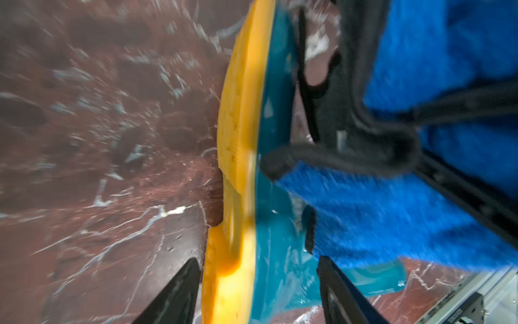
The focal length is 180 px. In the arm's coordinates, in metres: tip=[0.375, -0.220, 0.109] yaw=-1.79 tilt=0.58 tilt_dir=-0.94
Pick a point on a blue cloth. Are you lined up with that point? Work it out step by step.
Blue cloth: at (448, 43)
Where the gripper would land: (248, 250)
Error right in the picture: about 0.039 m
Error up in the picture: about 0.084 m
Picture right, in the arm's axes = (cos(yaw), sin(yaw)) = (cos(-1.79), sin(-1.79)) = (-0.217, -0.976)
Picture up, in the arm's axes = (-sin(yaw), cos(yaw)) = (0.976, -0.217)
Move = error right * picture right + error up * picture up = 0.039 * (-0.217, -0.976) + 0.084 * (0.976, -0.217) = (0.074, -0.056) m
Target = tip + move = (0.375, -0.220) + (0.074, -0.056) = (0.449, -0.276) m
Length of the move = sqrt(0.074^2 + (-0.056)^2) = 0.093 m
Lined up (within 0.02 m)? 0.093 >= 0.02, so no
